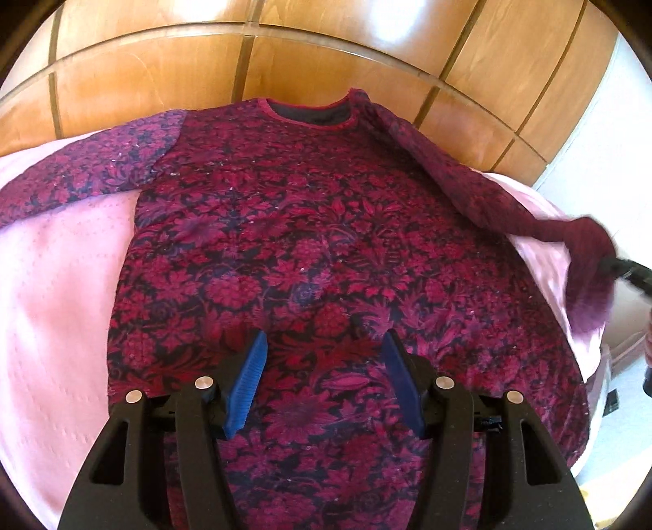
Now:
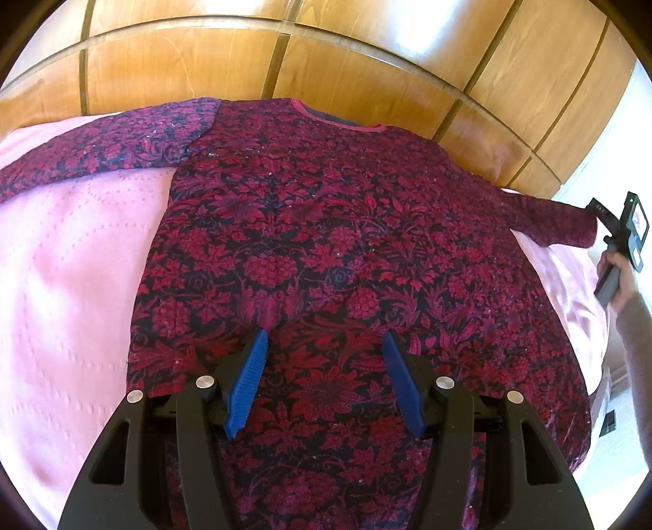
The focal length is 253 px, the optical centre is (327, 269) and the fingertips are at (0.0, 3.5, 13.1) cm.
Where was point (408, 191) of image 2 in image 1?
[380, 189]
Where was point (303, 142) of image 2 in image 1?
[269, 148]
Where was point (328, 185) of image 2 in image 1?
[292, 194]
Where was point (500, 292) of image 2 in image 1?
[484, 289]
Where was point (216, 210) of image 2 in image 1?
[177, 235]
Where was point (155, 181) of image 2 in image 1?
[123, 207]
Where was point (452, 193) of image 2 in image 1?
[430, 186]
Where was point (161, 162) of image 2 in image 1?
[128, 185]
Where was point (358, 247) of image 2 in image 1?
[324, 259]
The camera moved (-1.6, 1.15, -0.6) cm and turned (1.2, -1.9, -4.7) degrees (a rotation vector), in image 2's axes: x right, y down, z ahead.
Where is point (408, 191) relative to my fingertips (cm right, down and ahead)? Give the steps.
Match in image 1: (380, 189)
Lens distortion: too large to triangulate
Estimated depth ≈ 22.9 cm
Right of the camera ≈ 7.9 cm
Down from the camera ≈ -7.6 cm
From the fingertips = (right, down, depth) − fingertips = (7.9, -7.6, 22.9) − (0.0, 3.5, 13.1) = (7.9, -11.1, 9.8) cm
Between the fingers? no
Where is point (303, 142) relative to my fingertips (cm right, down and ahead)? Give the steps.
Match in image 1: (269, 148)
Lens distortion: too large to triangulate
Estimated depth ≈ 22.6 cm
Right of the camera ≈ -2.3 cm
Down from the camera ≈ -12.5 cm
From the fingertips = (right, down, depth) − fingertips = (-2.3, -12.5, 22.6) − (0.0, 3.5, 13.1) = (-2.3, -16.0, 9.5) cm
Between the fingers? no
